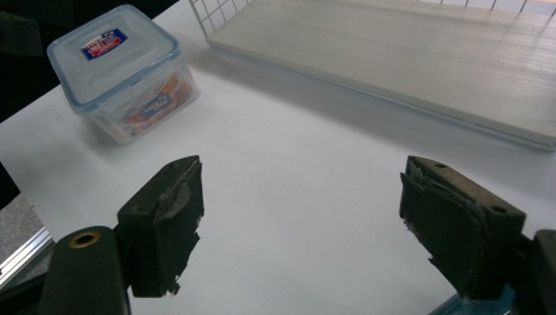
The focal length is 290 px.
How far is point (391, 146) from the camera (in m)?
0.251
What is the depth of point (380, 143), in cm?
25.5
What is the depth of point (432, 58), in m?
0.280
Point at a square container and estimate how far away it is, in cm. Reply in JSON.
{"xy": [114, 64], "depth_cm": 30.0}
